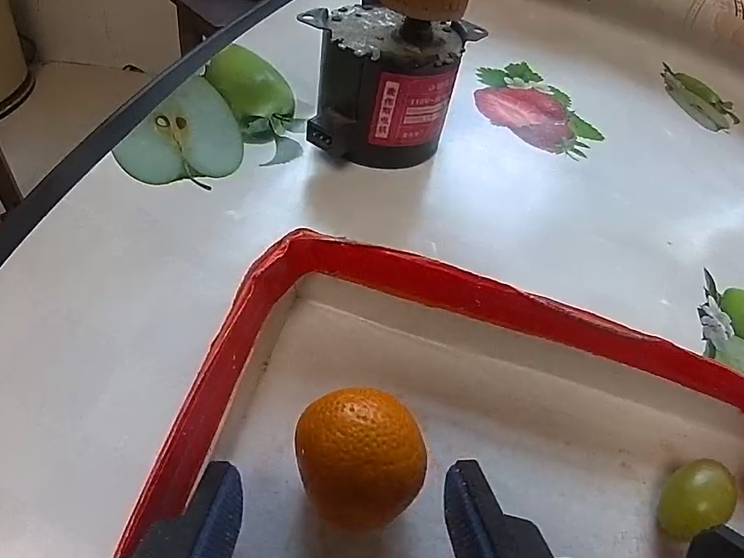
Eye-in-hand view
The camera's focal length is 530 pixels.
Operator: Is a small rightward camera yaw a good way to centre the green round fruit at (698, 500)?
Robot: yes
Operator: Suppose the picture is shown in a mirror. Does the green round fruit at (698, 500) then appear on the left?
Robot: yes
